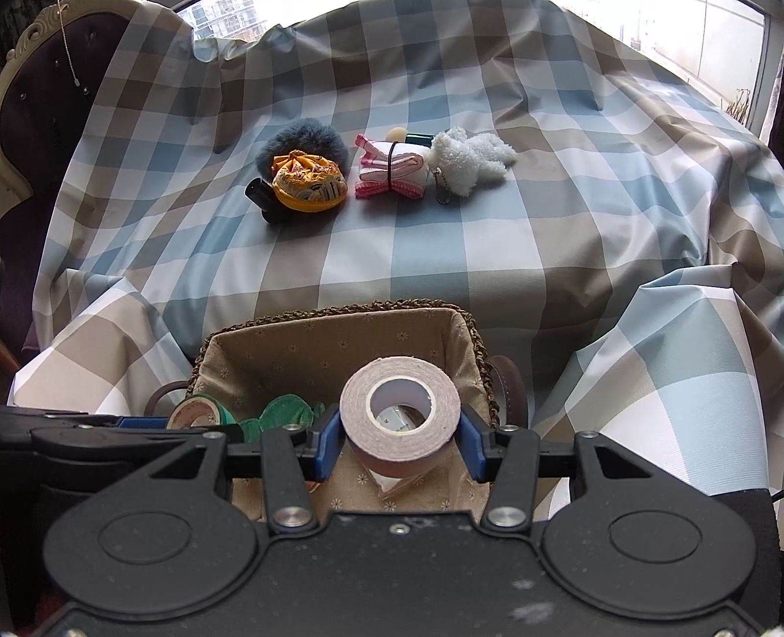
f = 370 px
If the woolly white plush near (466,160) and the beige tape roll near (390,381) were slid sideways until both sat on one line of sight from the camera, which would be hidden behind the other, the woolly white plush or the beige tape roll?
Answer:
the woolly white plush
Suppose a radar at the camera lens pinged once. Would the echo off the beige tape roll arrive after the echo off the woolly white plush?
Answer:
no
